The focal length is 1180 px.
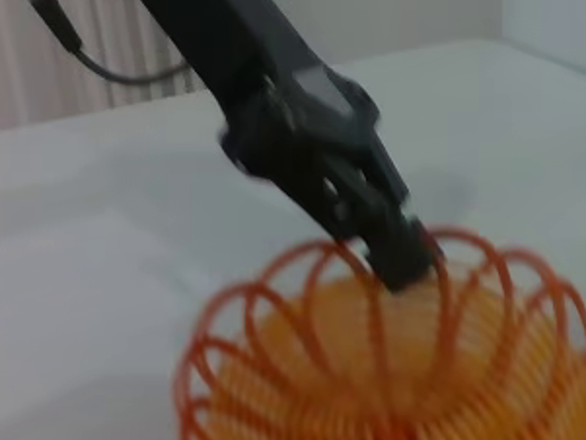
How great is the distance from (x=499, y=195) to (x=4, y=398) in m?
0.28

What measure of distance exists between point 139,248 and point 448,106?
26.0cm

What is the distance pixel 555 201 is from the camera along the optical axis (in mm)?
602

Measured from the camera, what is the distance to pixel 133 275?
570mm

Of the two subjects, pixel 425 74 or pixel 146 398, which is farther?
pixel 425 74

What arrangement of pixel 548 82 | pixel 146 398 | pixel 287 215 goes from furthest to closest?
pixel 548 82 > pixel 287 215 > pixel 146 398

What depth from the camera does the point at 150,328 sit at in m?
0.52

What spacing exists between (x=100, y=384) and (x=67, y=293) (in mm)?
89

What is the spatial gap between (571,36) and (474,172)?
8.60 inches

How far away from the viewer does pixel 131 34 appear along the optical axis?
159.6cm

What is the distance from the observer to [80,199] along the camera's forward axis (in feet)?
2.20

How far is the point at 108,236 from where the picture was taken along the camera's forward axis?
616 mm

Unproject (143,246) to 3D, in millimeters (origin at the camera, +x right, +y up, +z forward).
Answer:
(-75, -13, 600)

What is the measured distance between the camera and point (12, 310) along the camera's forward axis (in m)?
0.55

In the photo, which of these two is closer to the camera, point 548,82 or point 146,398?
point 146,398

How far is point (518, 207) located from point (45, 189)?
27.3 centimetres

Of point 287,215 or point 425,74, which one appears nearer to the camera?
point 287,215

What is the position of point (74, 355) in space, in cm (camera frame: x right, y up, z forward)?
(-9.1, -5.7, 50.5)

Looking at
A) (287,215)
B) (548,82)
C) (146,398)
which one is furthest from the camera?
(548,82)

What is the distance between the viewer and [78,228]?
631 millimetres

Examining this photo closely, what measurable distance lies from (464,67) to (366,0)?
385 mm

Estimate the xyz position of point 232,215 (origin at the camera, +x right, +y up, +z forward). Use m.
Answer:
(-0.032, 0.003, 0.627)

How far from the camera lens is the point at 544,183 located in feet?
2.05
